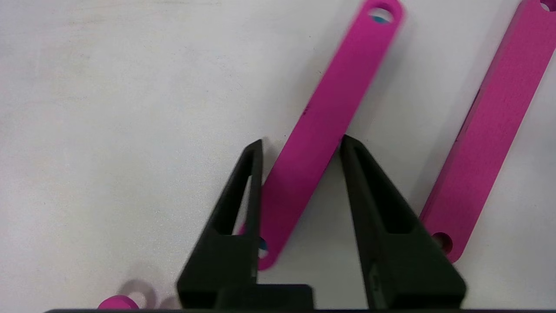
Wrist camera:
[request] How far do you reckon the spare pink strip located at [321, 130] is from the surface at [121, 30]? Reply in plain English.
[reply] approx 0.116 metres
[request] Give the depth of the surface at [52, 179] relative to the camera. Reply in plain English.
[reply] 0.138 metres from the camera.
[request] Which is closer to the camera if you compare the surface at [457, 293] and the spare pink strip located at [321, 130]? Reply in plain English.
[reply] the surface at [457, 293]
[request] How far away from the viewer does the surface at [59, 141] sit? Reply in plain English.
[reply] Maybe 0.140 metres.
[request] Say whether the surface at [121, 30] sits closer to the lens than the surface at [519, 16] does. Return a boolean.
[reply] False
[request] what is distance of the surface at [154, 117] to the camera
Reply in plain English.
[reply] Depth: 0.137 metres.
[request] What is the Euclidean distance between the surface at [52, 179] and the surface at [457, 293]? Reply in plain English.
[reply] Around 0.171 metres, point to point.
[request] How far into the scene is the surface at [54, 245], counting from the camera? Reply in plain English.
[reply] The camera is 0.134 metres from the surface at [54, 245].
